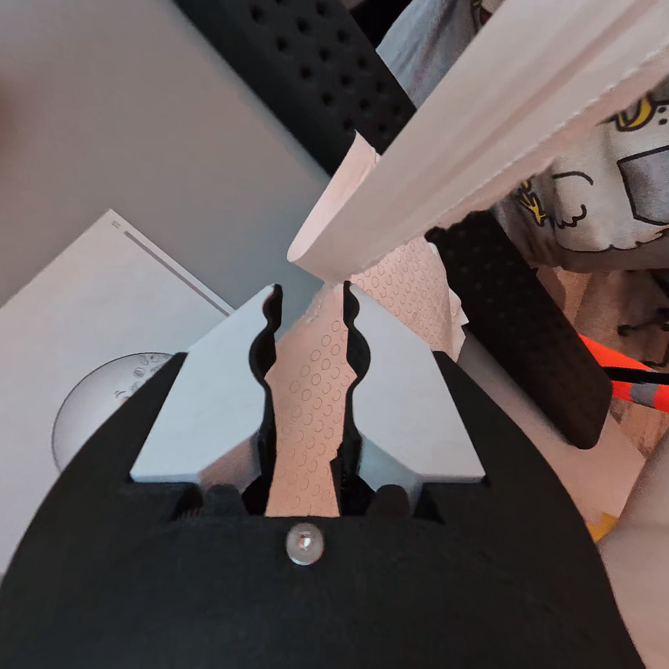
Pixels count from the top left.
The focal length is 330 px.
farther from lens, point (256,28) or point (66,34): point (256,28)
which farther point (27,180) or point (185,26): point (185,26)
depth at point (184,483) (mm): 63
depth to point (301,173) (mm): 234
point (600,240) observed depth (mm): 292
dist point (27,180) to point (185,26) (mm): 137
